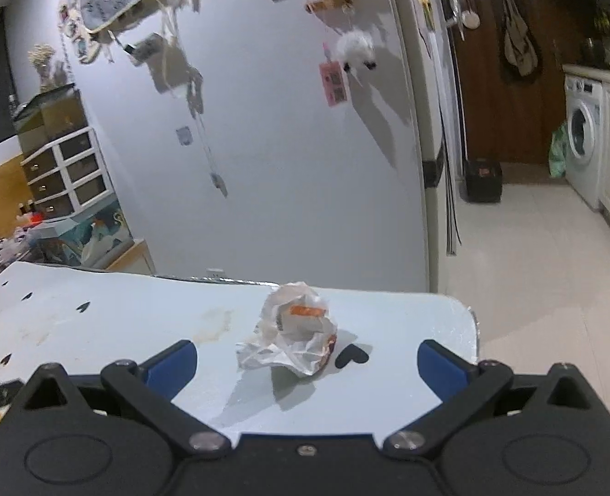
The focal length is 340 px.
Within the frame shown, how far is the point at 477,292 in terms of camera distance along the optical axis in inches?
53.54

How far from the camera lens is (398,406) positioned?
0.218 m

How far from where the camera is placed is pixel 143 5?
76.2cm

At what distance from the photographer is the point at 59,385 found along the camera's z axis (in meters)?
0.067

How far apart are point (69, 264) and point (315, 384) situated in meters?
1.203

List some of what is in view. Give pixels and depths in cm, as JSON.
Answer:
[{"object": "table", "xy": [119, 303], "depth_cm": 43.6}, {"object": "crumpled wrapper", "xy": [294, 330], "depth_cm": 26.7}]

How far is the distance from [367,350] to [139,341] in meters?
0.257

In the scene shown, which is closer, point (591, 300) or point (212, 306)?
point (212, 306)

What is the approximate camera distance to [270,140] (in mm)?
884

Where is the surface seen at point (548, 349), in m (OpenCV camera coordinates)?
(0.895, 0.368, 0.981)

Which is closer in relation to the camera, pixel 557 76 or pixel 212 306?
pixel 212 306

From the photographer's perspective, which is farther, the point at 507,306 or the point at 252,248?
the point at 507,306

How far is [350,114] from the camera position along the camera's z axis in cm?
76.9

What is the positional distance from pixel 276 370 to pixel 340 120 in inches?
26.08

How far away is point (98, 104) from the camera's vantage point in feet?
3.407

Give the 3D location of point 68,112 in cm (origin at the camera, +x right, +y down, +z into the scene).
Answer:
(-91.3, -52.8, 100.7)

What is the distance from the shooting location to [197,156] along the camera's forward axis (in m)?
1.000

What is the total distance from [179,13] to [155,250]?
92.1 cm
